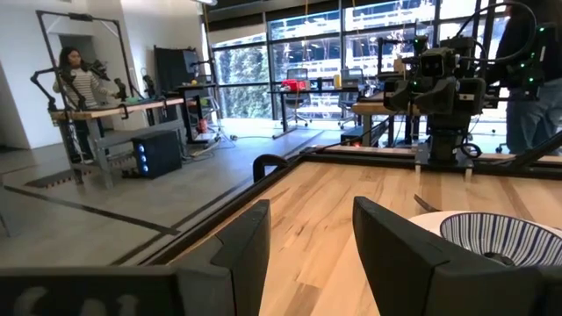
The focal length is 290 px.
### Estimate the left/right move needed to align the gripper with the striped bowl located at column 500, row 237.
right 0.259 metres

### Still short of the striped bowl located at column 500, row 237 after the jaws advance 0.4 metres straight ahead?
no

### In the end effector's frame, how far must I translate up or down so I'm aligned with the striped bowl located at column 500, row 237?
down 0.153 metres

